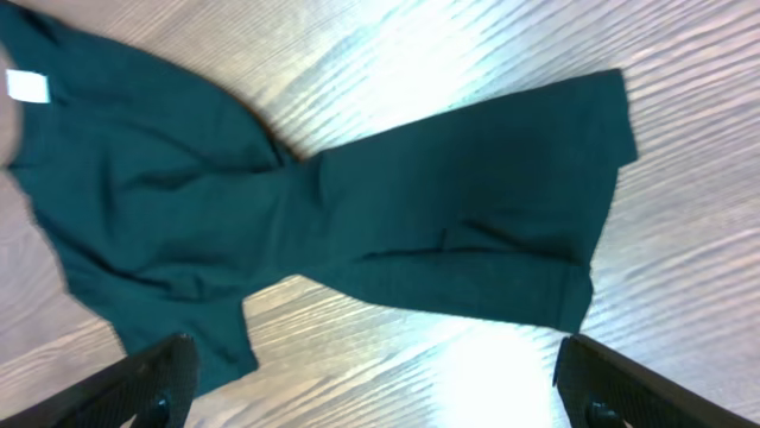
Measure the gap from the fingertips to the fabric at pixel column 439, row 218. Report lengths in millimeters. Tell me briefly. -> About 257 mm from the fabric at pixel column 439, row 218.
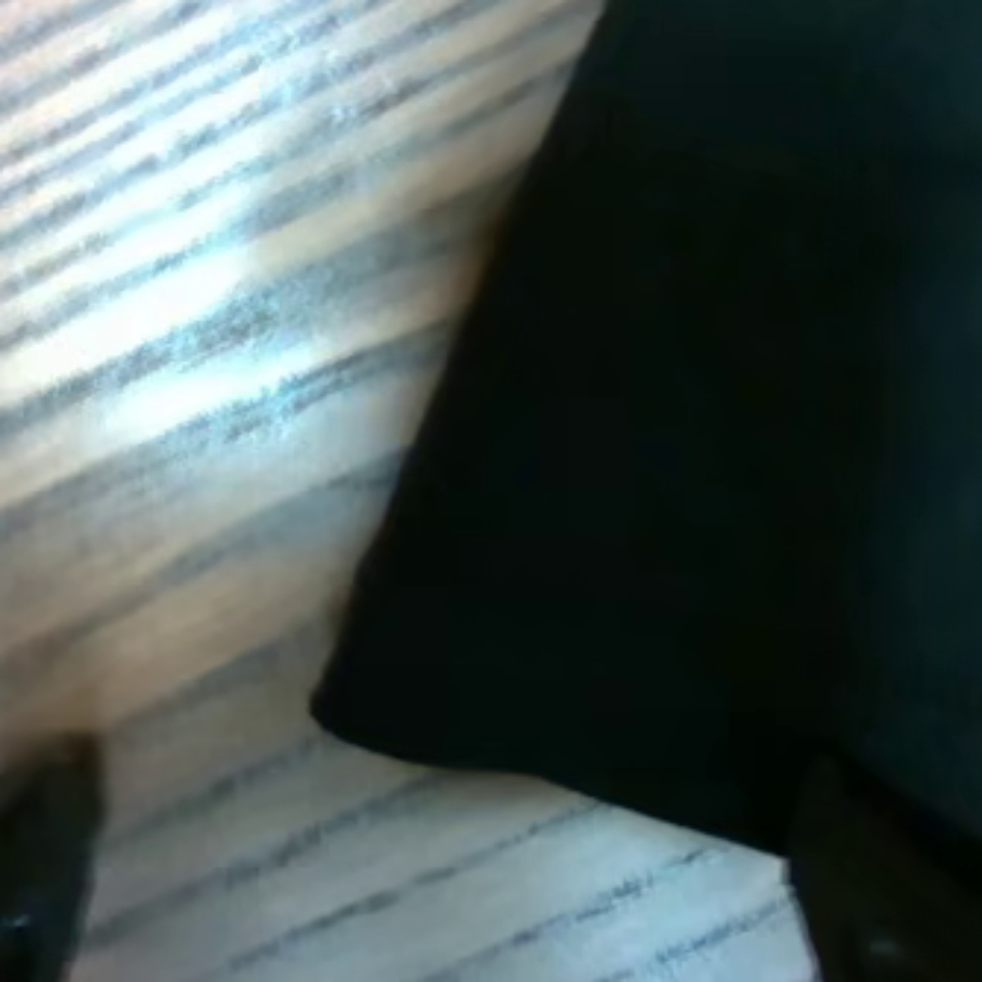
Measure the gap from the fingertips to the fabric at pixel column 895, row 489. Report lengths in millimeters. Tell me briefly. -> About 54 mm from the fabric at pixel column 895, row 489.
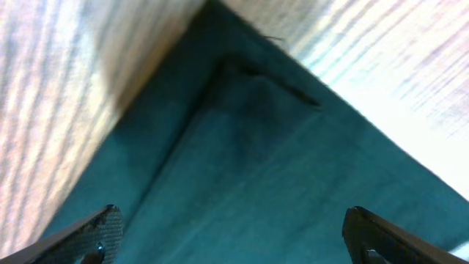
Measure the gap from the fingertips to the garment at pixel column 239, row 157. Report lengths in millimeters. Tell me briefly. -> About 75 mm from the garment at pixel column 239, row 157.
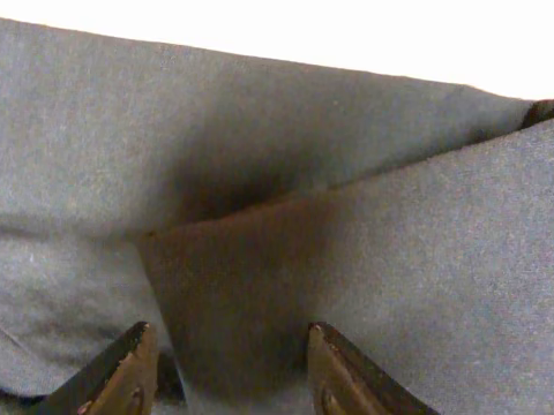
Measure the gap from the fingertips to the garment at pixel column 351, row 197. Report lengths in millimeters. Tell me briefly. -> About 53 mm from the garment at pixel column 351, row 197.
